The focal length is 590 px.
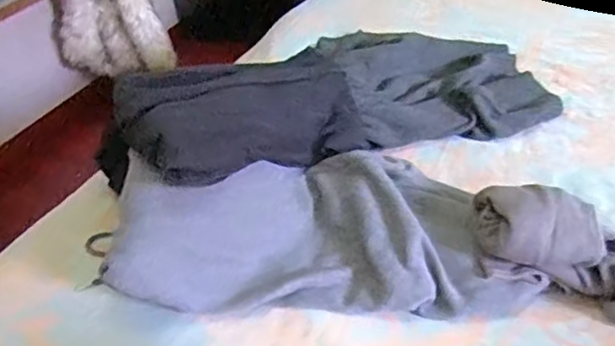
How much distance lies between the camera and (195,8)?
8.874 ft

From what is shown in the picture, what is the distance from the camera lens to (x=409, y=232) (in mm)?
689

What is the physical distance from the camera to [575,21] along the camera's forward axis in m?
1.231

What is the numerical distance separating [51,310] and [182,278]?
0.183 m

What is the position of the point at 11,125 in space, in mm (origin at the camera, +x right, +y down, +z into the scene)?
(-1156, -186, 2316)

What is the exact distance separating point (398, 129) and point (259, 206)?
10.93 inches

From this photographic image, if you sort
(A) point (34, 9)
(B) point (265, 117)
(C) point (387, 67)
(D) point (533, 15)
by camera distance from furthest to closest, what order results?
1. (A) point (34, 9)
2. (D) point (533, 15)
3. (C) point (387, 67)
4. (B) point (265, 117)

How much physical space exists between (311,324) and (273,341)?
0.152ft

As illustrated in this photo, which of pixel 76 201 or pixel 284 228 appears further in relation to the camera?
pixel 76 201

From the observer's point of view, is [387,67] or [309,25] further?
[309,25]

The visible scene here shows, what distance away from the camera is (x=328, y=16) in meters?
1.337

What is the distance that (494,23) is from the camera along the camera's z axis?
1256 millimetres

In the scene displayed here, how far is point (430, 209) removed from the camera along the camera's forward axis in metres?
0.735

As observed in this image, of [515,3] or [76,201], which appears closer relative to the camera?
[76,201]

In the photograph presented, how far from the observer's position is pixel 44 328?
2.358 feet

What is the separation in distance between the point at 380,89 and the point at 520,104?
8.77 inches

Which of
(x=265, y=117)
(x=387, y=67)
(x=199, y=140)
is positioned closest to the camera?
(x=199, y=140)

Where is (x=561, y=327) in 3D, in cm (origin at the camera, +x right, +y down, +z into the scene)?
(27.1, 16.4, 63.2)

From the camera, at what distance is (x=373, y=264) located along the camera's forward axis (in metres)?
0.691

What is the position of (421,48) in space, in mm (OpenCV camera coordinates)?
(213, -232, 1108)

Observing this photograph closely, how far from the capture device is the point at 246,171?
2.539ft

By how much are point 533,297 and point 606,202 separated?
21.9cm

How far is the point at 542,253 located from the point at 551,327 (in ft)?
0.263
